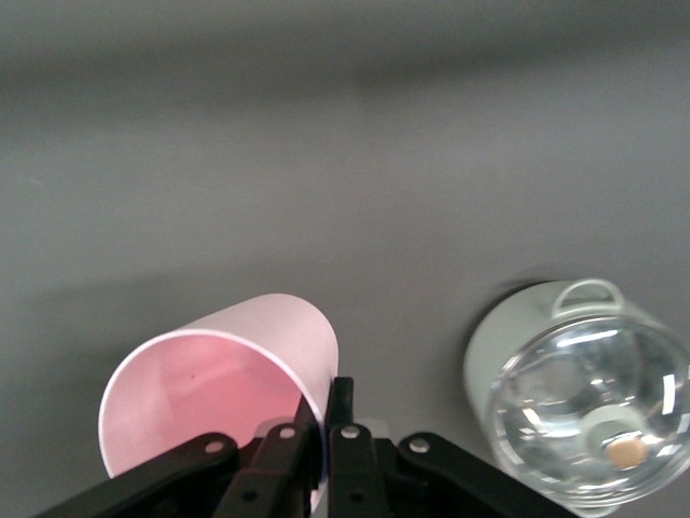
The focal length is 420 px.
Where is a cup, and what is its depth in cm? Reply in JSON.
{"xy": [221, 373], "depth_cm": 20.7}
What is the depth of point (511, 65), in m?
0.49
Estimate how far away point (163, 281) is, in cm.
58.2
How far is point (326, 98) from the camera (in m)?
0.51
